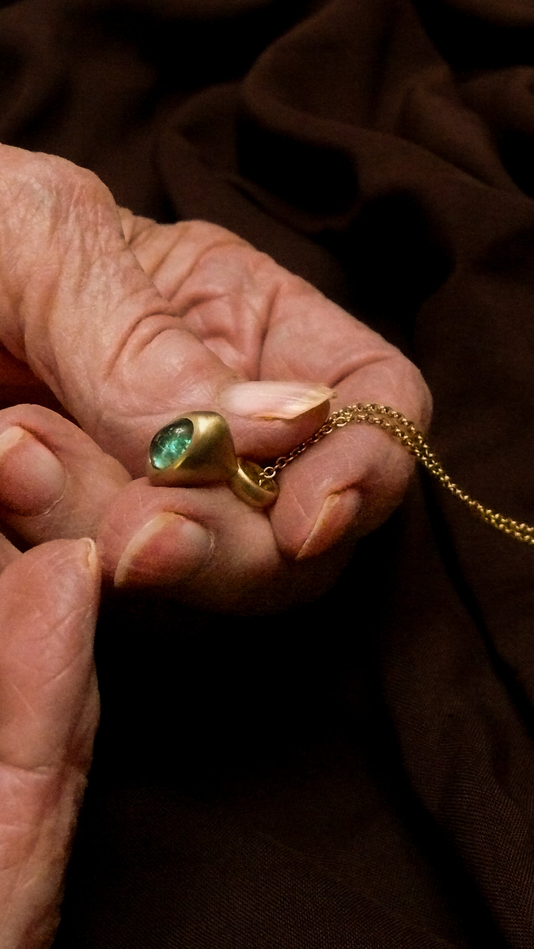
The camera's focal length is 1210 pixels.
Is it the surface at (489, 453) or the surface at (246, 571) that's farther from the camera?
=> The surface at (489, 453).
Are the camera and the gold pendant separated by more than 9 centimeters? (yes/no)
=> Yes.
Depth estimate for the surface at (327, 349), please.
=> About 20.0 centimeters.
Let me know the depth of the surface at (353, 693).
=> About 19.6 centimeters.
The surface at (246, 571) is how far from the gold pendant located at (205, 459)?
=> About 1.8 centimeters.
